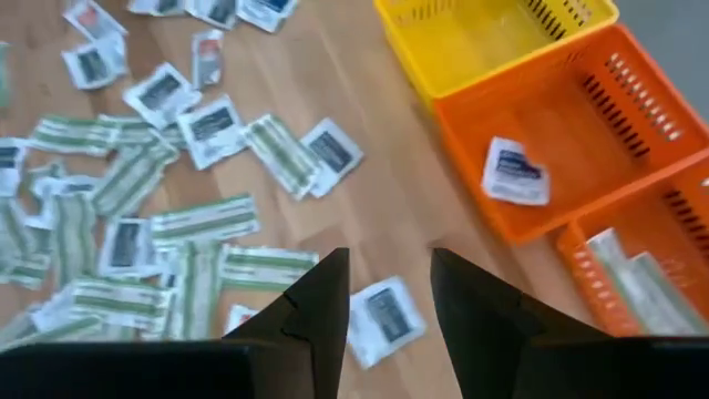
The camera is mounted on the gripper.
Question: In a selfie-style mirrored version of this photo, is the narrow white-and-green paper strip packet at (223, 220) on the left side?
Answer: no

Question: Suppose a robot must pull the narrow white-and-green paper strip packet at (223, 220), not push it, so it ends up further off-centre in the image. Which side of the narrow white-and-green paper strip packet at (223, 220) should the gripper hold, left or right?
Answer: left

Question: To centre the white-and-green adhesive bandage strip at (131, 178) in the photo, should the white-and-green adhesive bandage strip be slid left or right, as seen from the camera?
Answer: right

